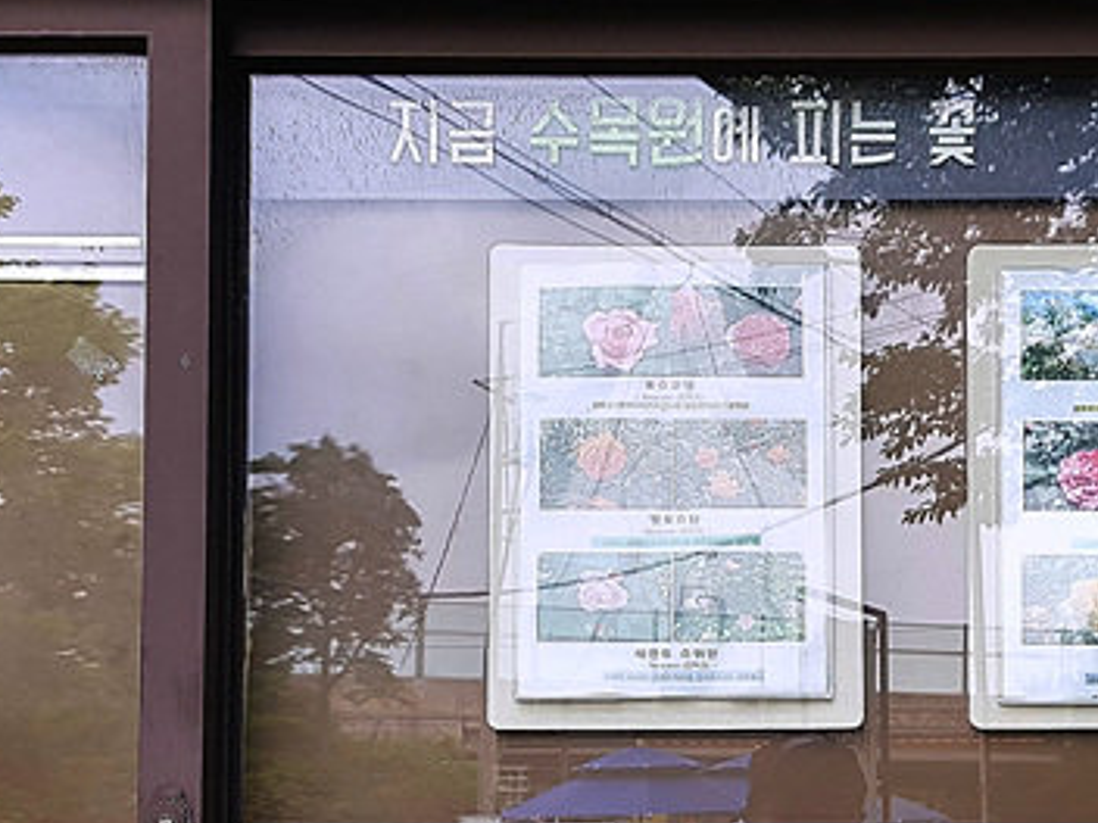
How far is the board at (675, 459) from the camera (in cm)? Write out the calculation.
Edges: (675, 245), (675, 728)
Real size ≈ 32.9 cm
Size in the image = 728 - 245 = 483 px
Focal length ≈ 2110 px
Distance from the camera = focal length * real size / size in the image = 2110 * 32.9 / 483 = 143.7 cm
